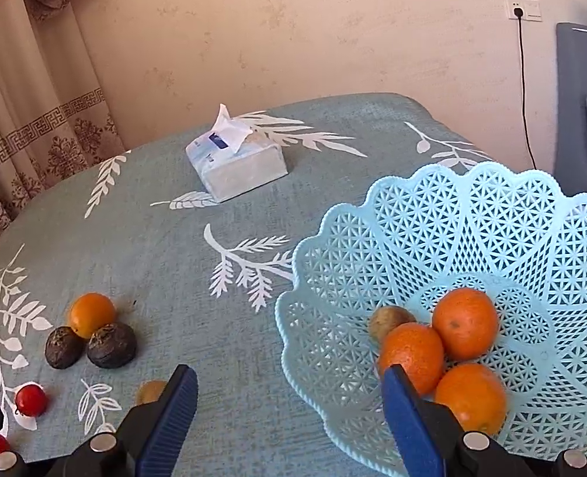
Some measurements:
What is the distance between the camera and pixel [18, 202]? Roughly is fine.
61cm.
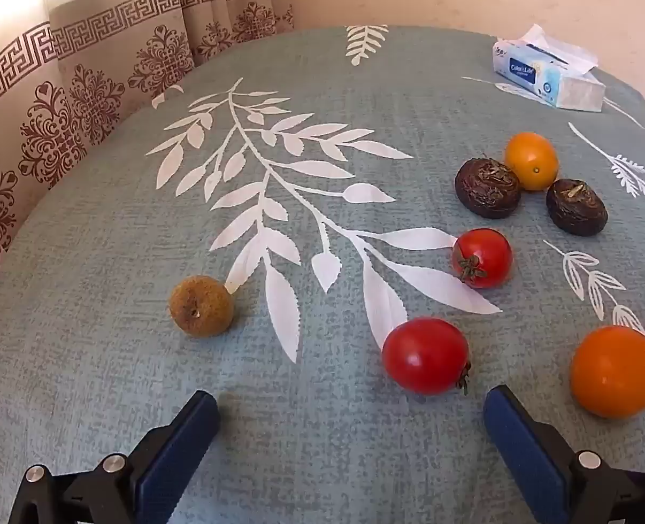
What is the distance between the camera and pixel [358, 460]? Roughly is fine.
9cm.
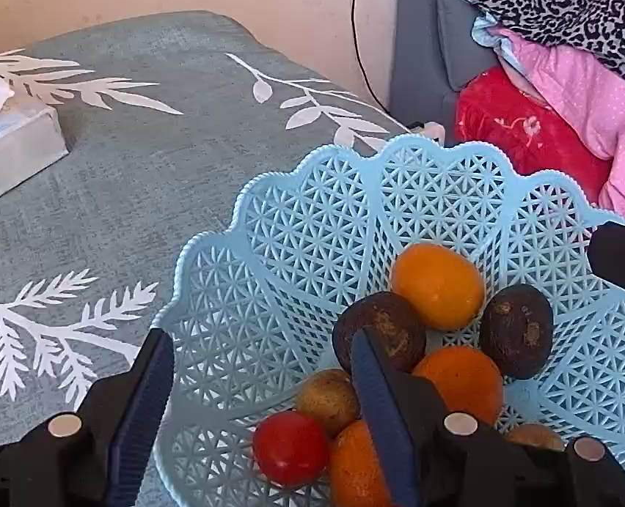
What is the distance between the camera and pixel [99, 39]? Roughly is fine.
40cm.
